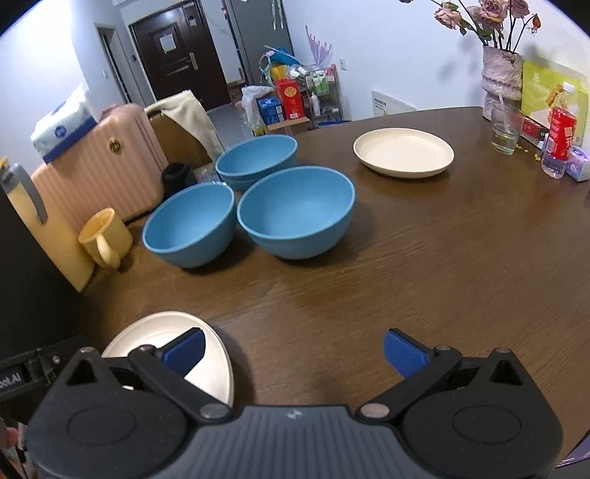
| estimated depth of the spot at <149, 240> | 0.348 m |
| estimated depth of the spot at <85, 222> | 0.470 m |
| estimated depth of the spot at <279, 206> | 0.389 m |
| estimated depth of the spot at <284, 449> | 0.044 m |
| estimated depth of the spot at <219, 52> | 3.264 m |
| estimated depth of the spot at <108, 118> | 0.364 m |
